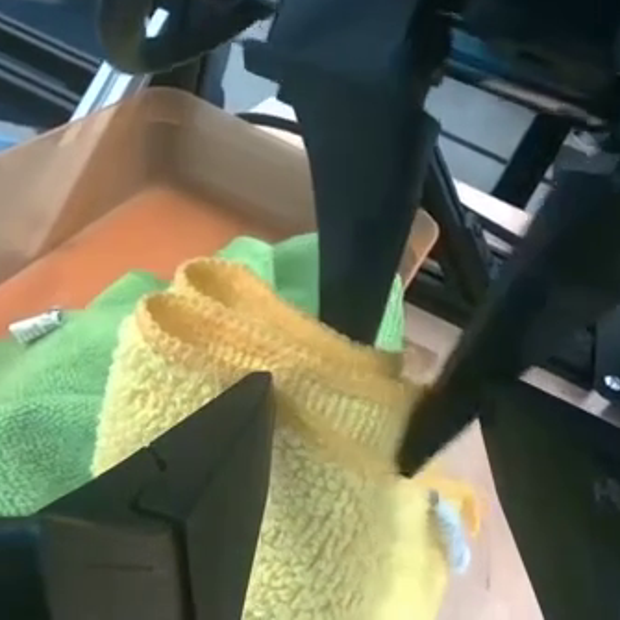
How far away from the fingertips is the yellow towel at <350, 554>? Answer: 32mm
